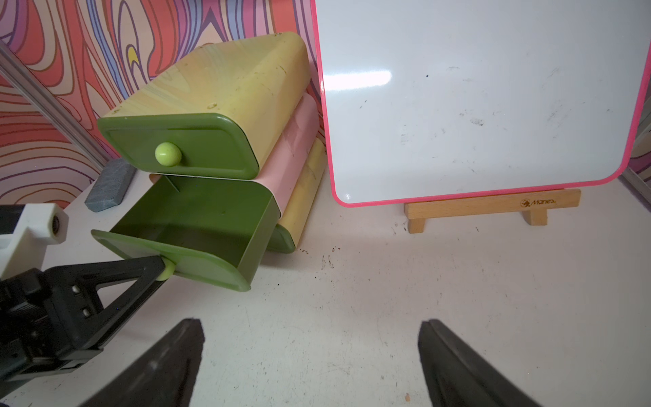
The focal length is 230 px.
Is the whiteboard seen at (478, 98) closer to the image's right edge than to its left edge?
yes
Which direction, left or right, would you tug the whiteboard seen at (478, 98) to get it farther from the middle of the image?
right
